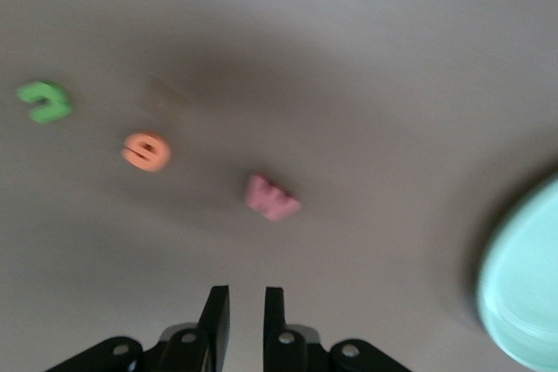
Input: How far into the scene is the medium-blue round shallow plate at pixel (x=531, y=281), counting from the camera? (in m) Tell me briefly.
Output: Estimated at 0.29 metres.
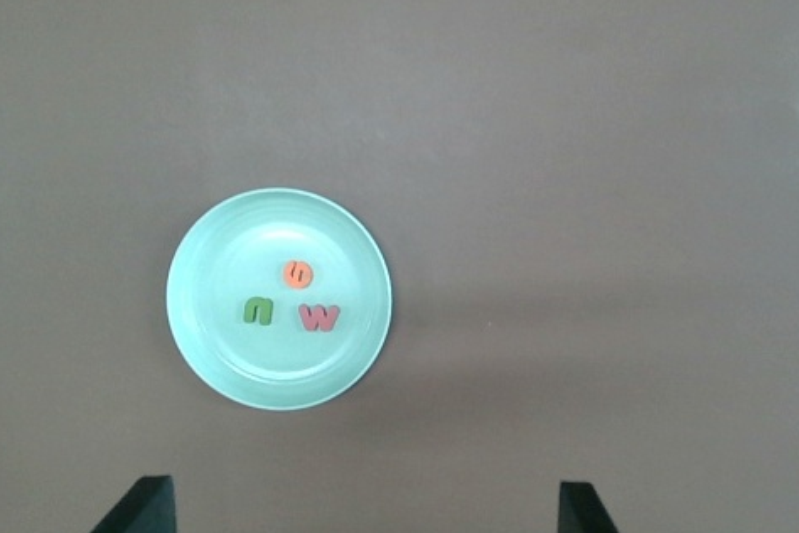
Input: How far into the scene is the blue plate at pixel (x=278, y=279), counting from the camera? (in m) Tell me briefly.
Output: Estimated at 0.60 metres.
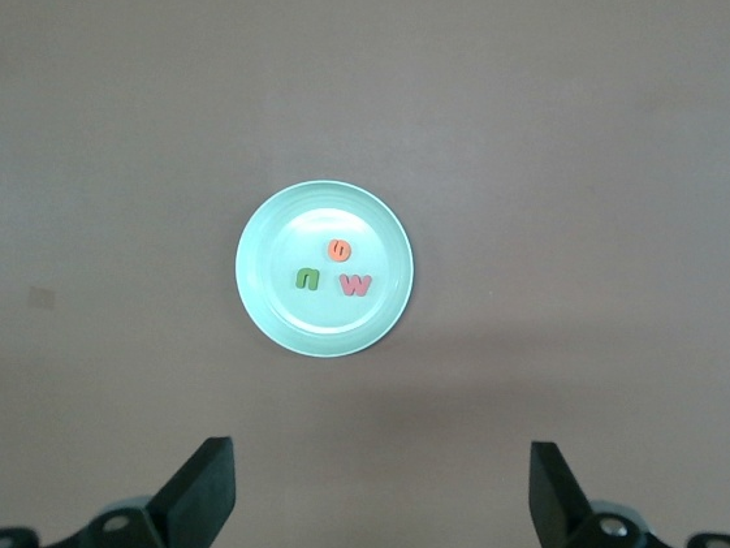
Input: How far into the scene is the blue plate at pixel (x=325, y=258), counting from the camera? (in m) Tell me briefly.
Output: Estimated at 0.58 metres.
